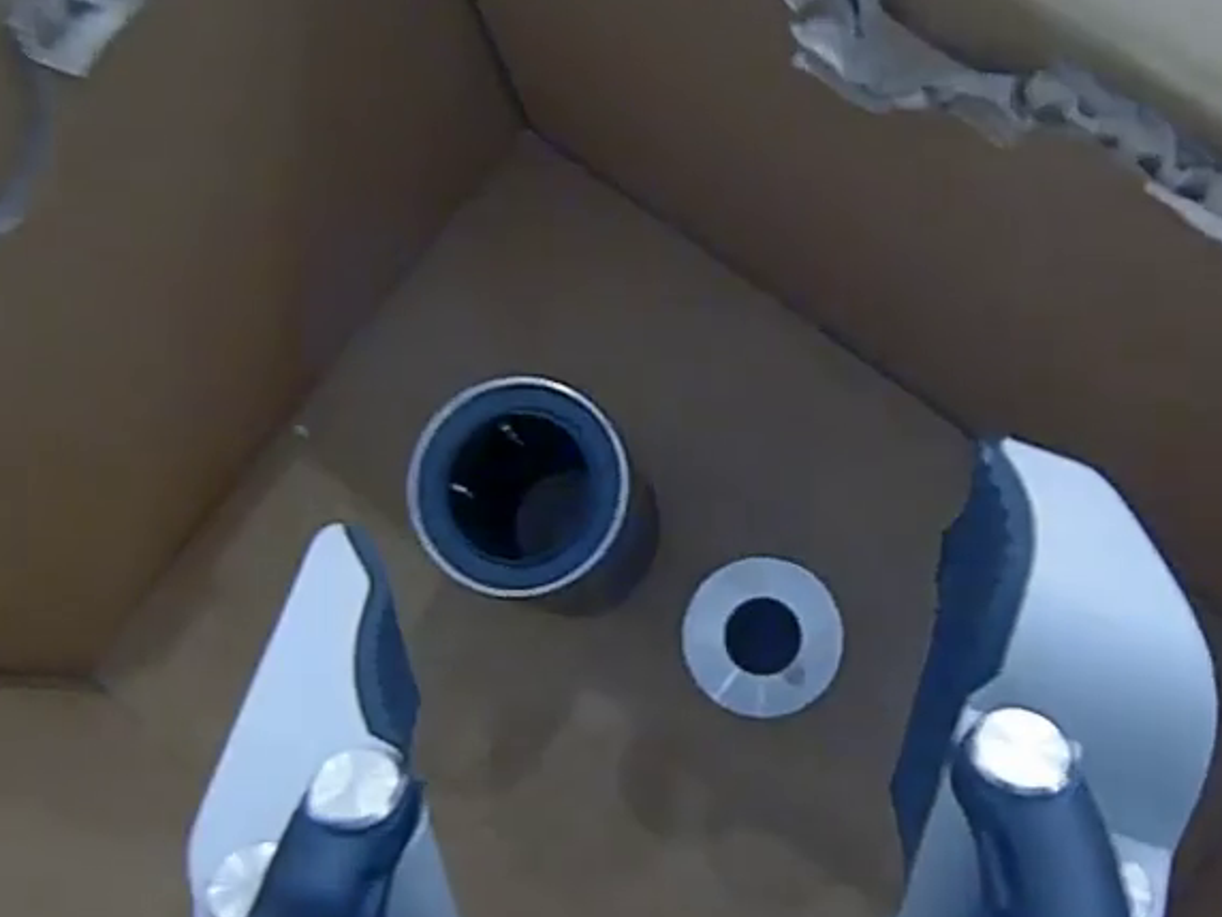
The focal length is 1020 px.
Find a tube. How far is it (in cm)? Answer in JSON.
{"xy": [522, 494], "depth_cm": 26.9}
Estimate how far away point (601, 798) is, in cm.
28.5
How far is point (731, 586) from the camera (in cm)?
24.2
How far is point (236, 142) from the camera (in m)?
0.224
